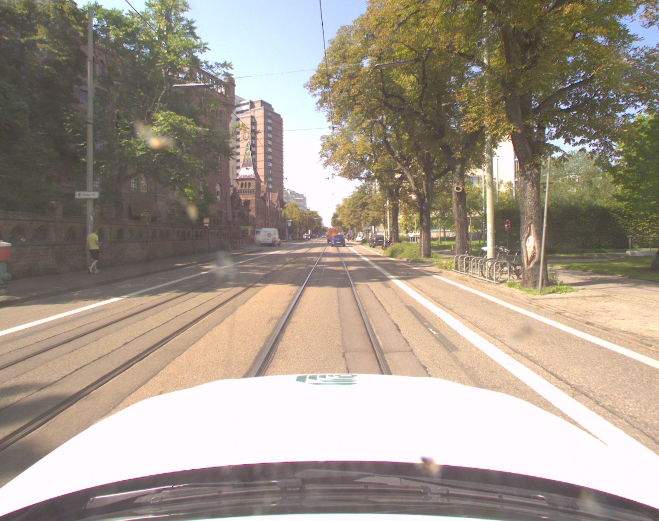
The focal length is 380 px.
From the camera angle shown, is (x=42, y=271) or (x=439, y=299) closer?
(x=439, y=299)

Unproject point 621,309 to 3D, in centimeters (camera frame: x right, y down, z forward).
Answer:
(577, 93, 770)

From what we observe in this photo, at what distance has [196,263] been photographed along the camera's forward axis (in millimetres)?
21734

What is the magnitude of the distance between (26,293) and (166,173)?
14.9 metres

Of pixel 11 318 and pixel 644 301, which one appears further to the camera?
pixel 644 301

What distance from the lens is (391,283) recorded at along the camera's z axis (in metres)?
11.7

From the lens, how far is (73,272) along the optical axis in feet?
48.3

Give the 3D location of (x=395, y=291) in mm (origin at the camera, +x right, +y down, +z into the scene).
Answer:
(1734, 777, 10106)

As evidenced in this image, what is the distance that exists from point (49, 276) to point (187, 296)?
7610mm

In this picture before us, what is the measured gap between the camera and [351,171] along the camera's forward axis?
1187 inches

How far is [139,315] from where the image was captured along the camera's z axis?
23.6 feet

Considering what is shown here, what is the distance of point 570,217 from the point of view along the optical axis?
80.1ft

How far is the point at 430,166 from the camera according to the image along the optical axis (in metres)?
22.0

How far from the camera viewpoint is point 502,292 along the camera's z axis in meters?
10.2

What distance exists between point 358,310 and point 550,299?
4817 millimetres

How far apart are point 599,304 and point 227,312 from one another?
25.5ft

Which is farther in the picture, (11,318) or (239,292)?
(239,292)

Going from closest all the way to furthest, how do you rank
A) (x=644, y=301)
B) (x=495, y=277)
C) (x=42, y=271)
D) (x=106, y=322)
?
(x=106, y=322) < (x=644, y=301) < (x=495, y=277) < (x=42, y=271)

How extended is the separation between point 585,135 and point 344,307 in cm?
796

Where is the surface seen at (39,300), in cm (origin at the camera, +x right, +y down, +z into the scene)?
(-740, 99, 955)

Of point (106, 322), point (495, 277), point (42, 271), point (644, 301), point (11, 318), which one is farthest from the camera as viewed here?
point (42, 271)

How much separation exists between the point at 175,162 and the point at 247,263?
7638mm

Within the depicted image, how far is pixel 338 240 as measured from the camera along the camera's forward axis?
46748 mm
